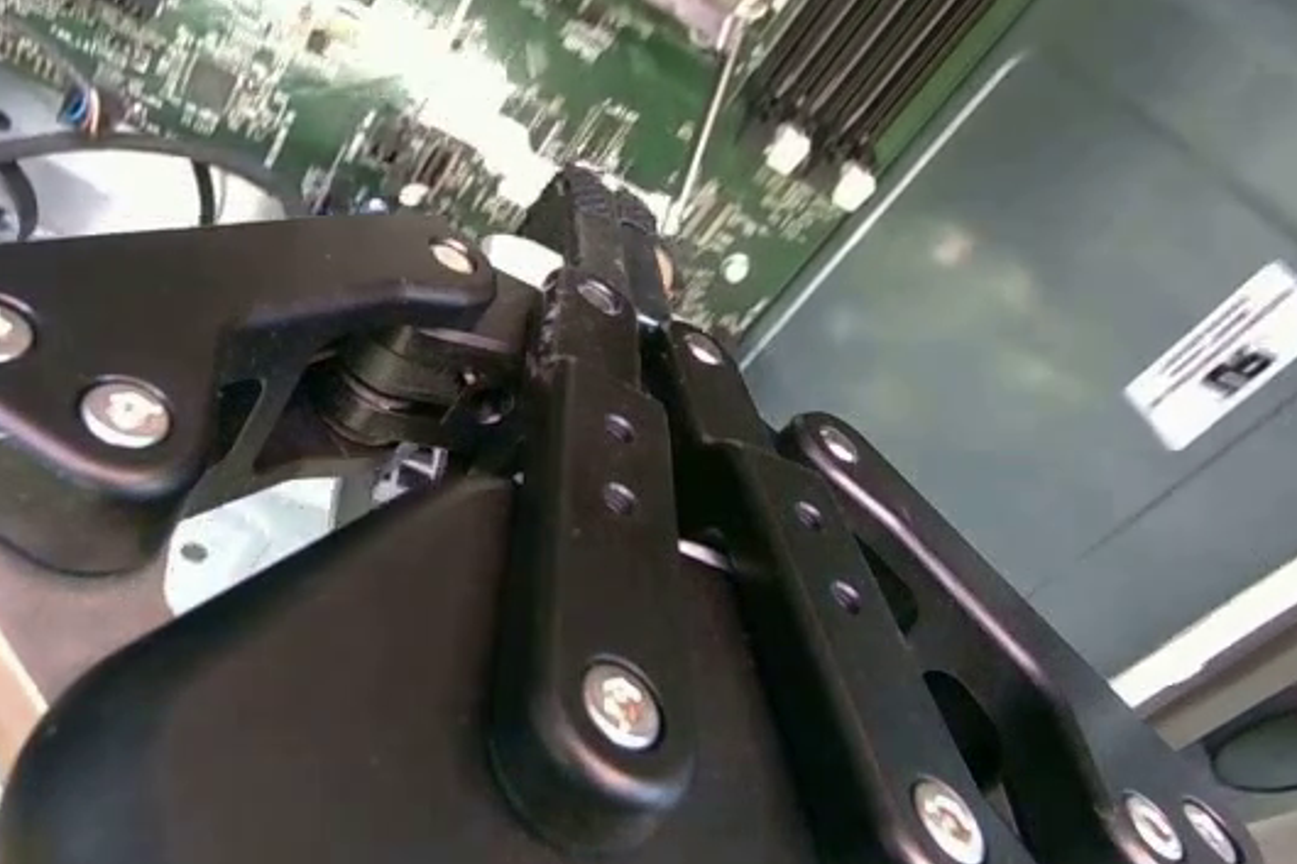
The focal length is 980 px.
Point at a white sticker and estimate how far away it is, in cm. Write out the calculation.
Position in the image: (1251, 336)
Edge pixels: (1199, 323), (1256, 390)
Span in pixels = √((1256 - 1199)² + (390 - 323)²) = 88 px
Real span ≈ 1.4 cm
Depth = focal length · real span / span in pixels = 980 · 1.4 / 88 = 15.6 cm
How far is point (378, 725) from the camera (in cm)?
6.0
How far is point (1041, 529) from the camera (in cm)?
16.7
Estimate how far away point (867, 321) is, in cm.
23.9
